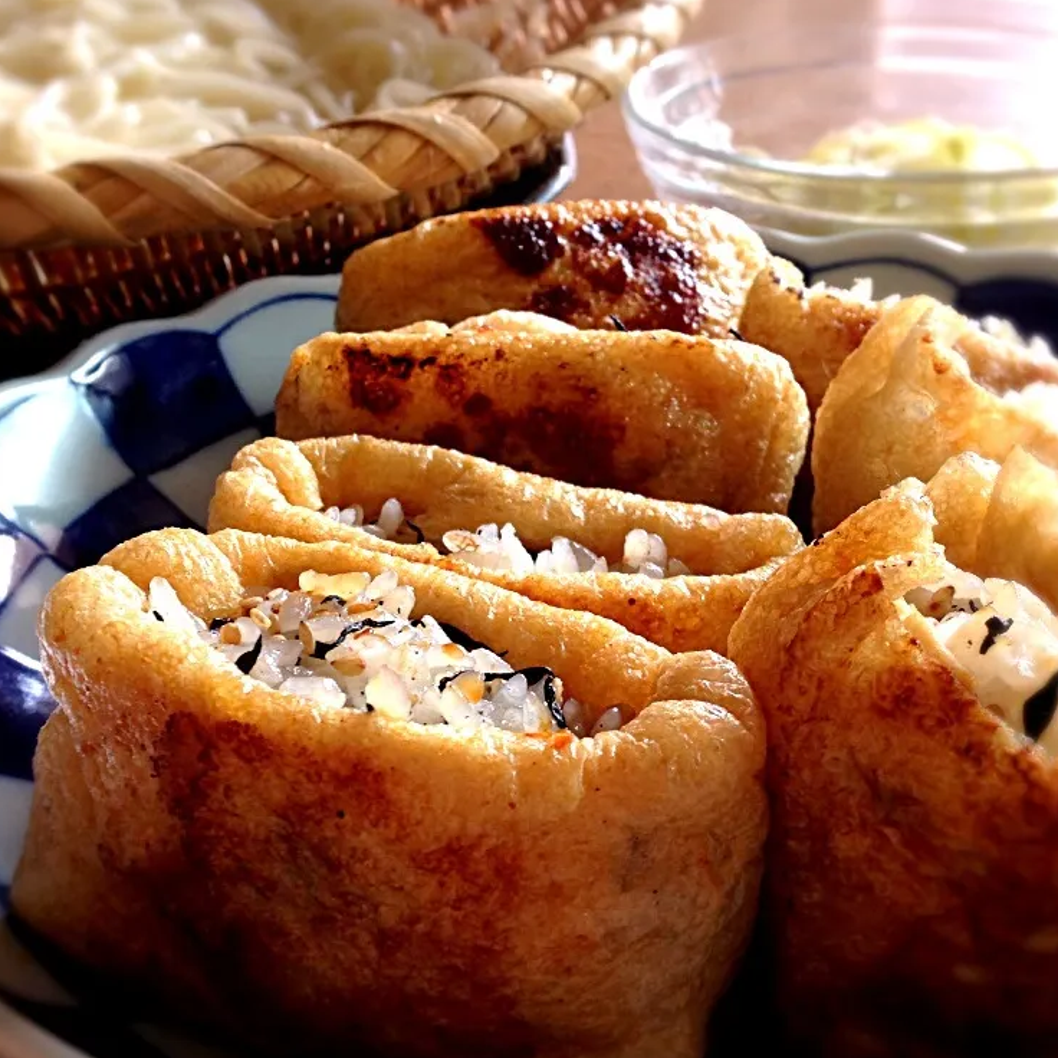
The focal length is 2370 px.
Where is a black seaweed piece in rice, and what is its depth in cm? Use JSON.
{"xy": [1050, 697], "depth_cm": 22.0}
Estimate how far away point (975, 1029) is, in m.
0.24
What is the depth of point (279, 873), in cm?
23.3
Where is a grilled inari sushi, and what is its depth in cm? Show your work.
Location: (397, 818)
Edge pixels: (58, 709), (748, 933)
Apparent size = sqrt((748 - 58)^2 + (933 - 709)^2) = 725 px
Real size ≈ 7.2 cm
Depth = focal length * real size / apparent size = 2370 * 7.2 / 725 = 23.5 cm
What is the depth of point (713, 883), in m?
0.23
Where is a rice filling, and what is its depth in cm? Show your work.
Location: (380, 656)
Edge pixels: (147, 595), (626, 720)
Apparent size = sqrt((626 - 147)^2 + (720 - 595)^2) = 495 px
Real size ≈ 5.1 cm
Depth = focal length * real size / apparent size = 2370 * 5.1 / 495 = 24.4 cm
